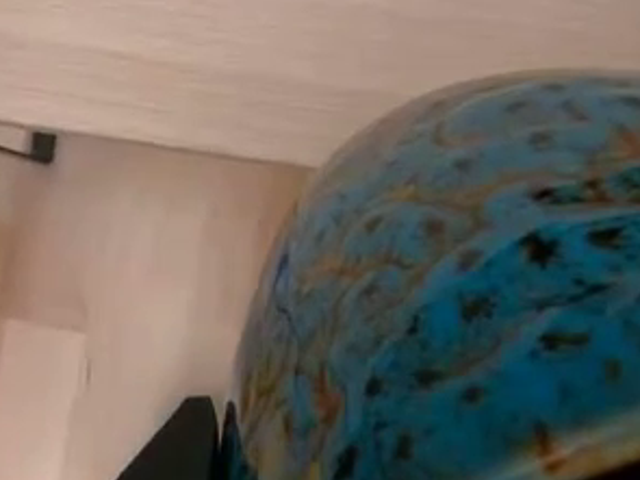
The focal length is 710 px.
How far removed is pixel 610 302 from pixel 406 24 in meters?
0.14

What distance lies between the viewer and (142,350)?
33.3 centimetres

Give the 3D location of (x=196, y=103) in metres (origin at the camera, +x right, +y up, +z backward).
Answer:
(-0.033, 0.036, -0.189)

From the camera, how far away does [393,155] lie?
10.0cm

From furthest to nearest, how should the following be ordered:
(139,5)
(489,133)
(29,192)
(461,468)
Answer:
(29,192) > (139,5) > (489,133) > (461,468)

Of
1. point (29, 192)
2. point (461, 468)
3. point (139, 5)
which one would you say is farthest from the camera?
point (29, 192)

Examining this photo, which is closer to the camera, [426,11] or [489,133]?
[489,133]

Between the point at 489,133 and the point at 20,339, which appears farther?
the point at 20,339

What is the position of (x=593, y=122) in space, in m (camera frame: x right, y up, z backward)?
(0.030, 0.013, -0.088)

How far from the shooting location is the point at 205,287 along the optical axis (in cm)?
33.5

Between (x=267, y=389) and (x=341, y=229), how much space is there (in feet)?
0.07

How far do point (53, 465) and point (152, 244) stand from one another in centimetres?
12.3

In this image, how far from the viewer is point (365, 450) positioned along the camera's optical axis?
0.06 meters

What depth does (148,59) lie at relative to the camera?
18.7cm

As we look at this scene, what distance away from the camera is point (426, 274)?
7.4 centimetres

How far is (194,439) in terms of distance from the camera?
8.5cm

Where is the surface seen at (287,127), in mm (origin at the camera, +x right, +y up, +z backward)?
(-9, 30, -192)

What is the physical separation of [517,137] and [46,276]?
28.5 cm

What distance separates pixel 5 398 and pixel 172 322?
9.3 cm

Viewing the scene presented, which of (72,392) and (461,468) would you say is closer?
(461,468)

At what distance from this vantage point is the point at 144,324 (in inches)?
13.09

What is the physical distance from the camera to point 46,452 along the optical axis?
1.077ft

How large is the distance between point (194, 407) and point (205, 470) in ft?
0.07
